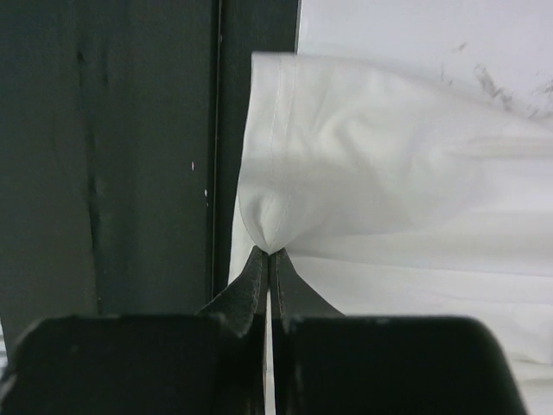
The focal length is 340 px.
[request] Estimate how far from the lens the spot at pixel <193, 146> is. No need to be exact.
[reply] The z-distance from the camera to the spot at pixel <193, 146> is 17 centimetres.
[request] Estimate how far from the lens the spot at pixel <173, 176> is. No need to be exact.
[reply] The z-distance from the camera to the spot at pixel <173, 176> is 17 centimetres.
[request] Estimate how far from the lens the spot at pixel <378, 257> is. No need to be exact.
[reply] The z-distance from the camera to the spot at pixel <378, 257> is 19 centimetres.
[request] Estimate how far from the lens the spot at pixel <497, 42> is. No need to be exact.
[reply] The z-distance from the camera to the spot at pixel <497, 42> is 16 centimetres.
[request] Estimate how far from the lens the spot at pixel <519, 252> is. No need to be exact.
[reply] The z-distance from the camera to the spot at pixel <519, 252> is 19 centimetres.
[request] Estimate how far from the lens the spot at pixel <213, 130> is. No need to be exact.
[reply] The z-distance from the camera to the spot at pixel <213, 130> is 17 centimetres.
